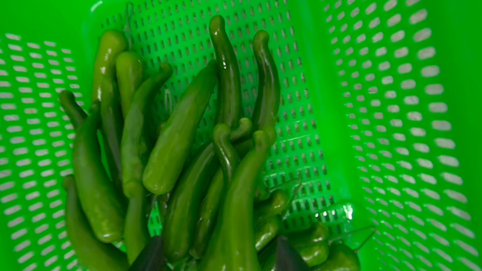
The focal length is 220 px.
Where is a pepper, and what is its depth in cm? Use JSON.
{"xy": [170, 151], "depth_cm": 13.4}
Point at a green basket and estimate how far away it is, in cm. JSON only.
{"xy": [412, 142], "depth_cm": 11.1}
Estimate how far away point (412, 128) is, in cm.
10.9
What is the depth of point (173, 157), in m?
0.134
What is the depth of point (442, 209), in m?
0.104
